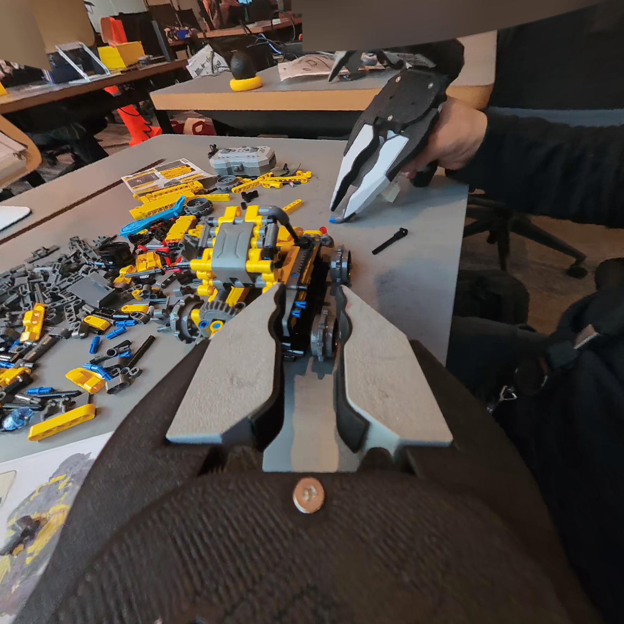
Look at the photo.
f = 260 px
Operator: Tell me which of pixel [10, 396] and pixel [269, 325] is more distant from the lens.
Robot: Pixel [10, 396].
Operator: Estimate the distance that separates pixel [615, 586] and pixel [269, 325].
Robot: 206 millimeters.
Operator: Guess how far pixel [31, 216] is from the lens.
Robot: 422 millimeters.
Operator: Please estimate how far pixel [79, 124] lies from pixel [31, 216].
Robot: 1865 millimeters.
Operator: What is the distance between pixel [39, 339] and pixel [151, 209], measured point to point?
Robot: 211 millimeters.
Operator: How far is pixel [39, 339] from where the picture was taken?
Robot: 241 millimeters.
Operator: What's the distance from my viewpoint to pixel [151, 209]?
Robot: 365 millimeters.
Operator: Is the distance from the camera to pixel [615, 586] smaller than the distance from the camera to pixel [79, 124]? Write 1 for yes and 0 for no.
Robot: 1
